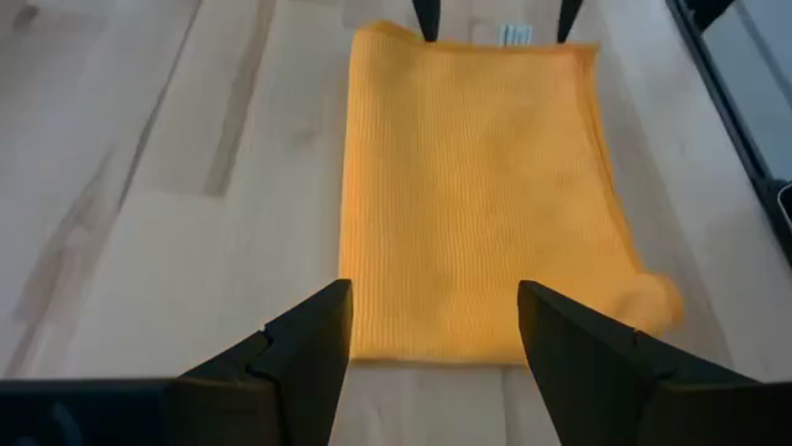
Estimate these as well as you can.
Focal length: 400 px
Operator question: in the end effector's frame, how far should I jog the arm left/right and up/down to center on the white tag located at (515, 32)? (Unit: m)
0.074 m right; 0.089 m up

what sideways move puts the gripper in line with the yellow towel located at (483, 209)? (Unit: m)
0.034 m right

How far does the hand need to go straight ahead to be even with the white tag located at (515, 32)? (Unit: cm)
About 22.5 cm

